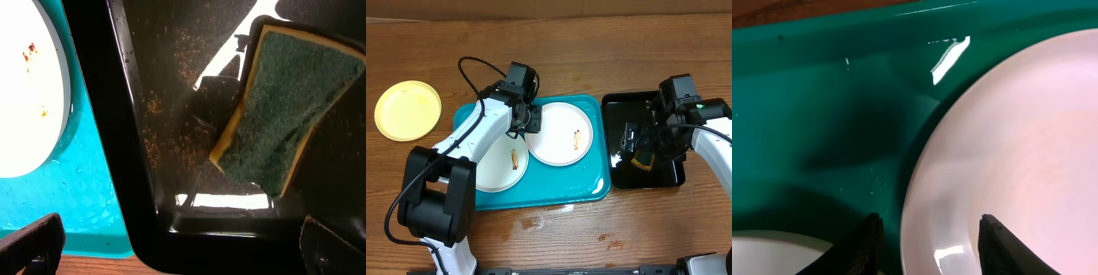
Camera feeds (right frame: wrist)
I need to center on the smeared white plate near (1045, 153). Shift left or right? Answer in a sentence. The side of the gripper that the smeared white plate near (1045, 153) is on is the right.
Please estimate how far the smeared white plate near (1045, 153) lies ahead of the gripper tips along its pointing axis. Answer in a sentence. The remaining forward travel before the fingers are even with the smeared white plate near (1045, 153) is 4.3 cm.
